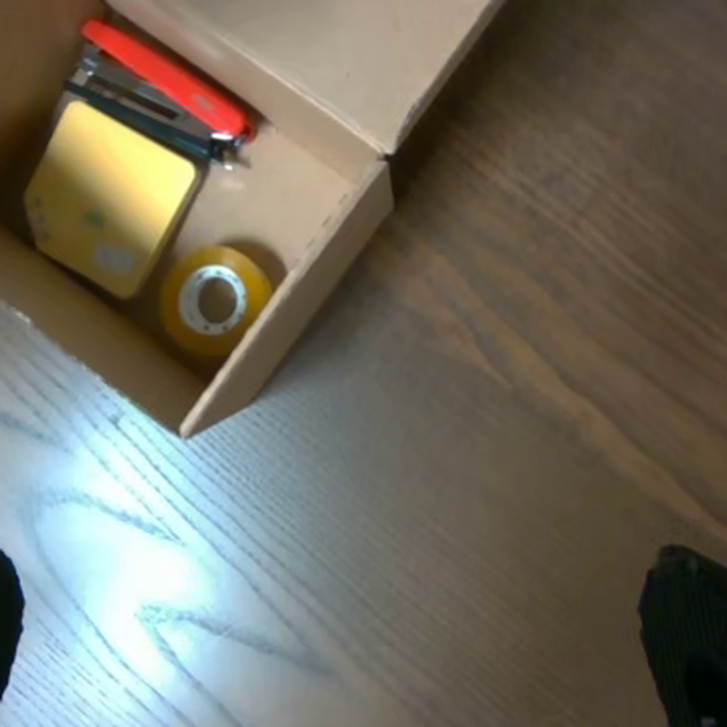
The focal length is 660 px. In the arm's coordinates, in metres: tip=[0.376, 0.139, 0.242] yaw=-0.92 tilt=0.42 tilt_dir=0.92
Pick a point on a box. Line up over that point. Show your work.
Box: pixel (338, 63)
Where the gripper would land: (380, 416)
Error right in the image ≈ -0.012 m
Error up in the image ≈ 0.140 m
Image right, in the arm's axes = (cos(yaw), sin(yaw)) = (cos(-0.92), sin(-0.92)) = (0.606, -0.796)
Image up, in the arm's axes = (-sin(yaw), cos(yaw)) = (0.796, 0.606)
Move = error right * image right + error up * image up = -0.012 * (0.606, -0.796) + 0.140 * (0.796, 0.606) = (0.104, 0.094) m
Goal = tip + move = (0.376, 0.139) + (0.104, 0.094) = (0.480, 0.233) m
Distance to move = sqrt(0.104^2 + 0.094^2) = 0.140 m
Lined up to begin with (within 0.02 m)? 0.140 >= 0.02, so no
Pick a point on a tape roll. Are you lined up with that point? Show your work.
Tape roll: pixel (217, 265)
Where the gripper would land: (380, 416)
Error right in the image ≈ -0.082 m
Error up in the image ≈ 0.077 m
Image right, in the arm's axes = (cos(yaw), sin(yaw)) = (cos(-0.92), sin(-0.92)) = (0.606, -0.796)
Image up, in the arm's axes = (-sin(yaw), cos(yaw)) = (0.796, 0.606)
Move = error right * image right + error up * image up = -0.082 * (0.606, -0.796) + 0.077 * (0.796, 0.606) = (0.012, 0.112) m
Goal = tip + move = (0.376, 0.139) + (0.012, 0.112) = (0.388, 0.251) m
Distance to move = sqrt(0.012^2 + 0.112^2) = 0.113 m
Lined up (within 0.02 m)? 0.113 >= 0.02, so no
